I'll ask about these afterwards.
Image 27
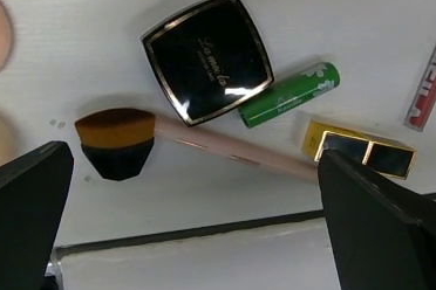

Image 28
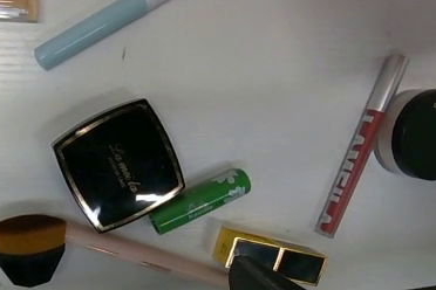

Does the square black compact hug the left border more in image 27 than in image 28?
no
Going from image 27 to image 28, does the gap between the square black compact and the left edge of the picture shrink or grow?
shrink
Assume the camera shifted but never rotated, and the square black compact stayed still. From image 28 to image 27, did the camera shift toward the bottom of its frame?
yes
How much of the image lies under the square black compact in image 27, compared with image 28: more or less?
more
